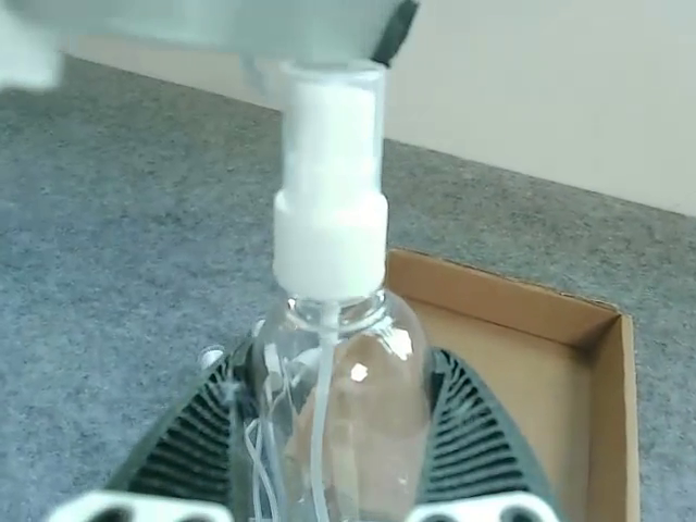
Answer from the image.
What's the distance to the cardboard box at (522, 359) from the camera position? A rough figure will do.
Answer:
about 31 cm
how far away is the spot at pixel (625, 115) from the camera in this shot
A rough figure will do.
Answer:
about 40 cm
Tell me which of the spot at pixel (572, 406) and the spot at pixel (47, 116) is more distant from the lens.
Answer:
the spot at pixel (47, 116)
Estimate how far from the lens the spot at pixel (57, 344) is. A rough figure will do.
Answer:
about 31 cm
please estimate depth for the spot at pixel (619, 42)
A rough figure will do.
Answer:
about 38 cm
